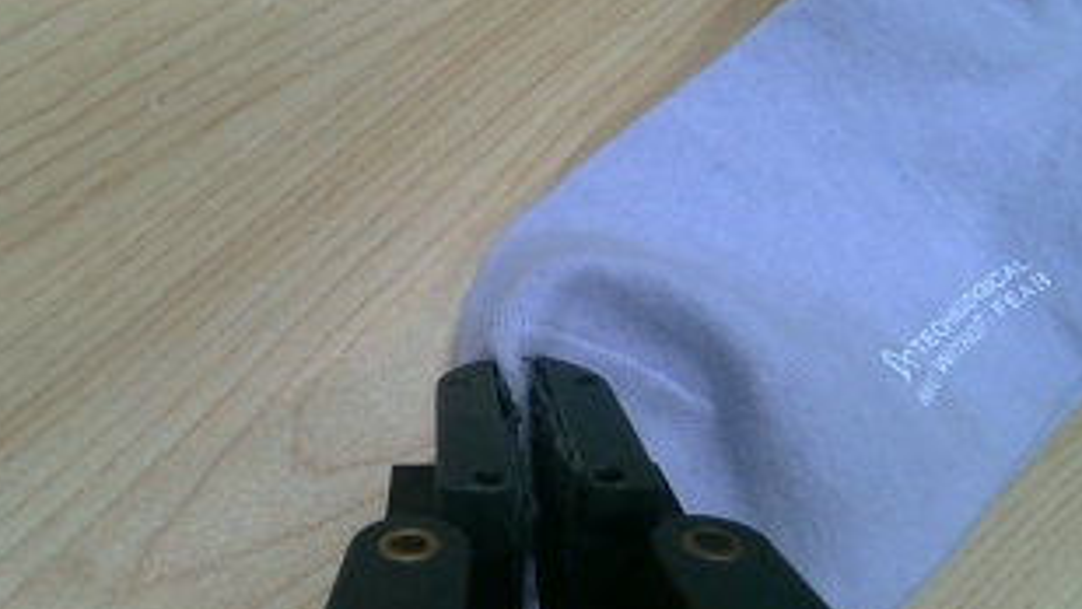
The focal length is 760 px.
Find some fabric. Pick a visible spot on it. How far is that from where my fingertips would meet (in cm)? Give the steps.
Where the fingertips would meet: at (499, 432), depth ~ 11.4 cm
Fabric: at (849, 264), depth ~ 11.8 cm
Ahead = object depth - fingertip depth = 11.8 - 11.4 = 0.4 cm
Right of the fingertips ~ 5.5 cm
Down from the fingertips ~ -2.6 cm
Total distance = sqrt(ahead**2 + right**2 + down**2) = sqrt(0.4**2 + 5.5**2 + (-2.6)**2) = 6.1 cm
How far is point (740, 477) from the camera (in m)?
0.10
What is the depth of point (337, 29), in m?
0.14
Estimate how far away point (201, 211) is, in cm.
12.7
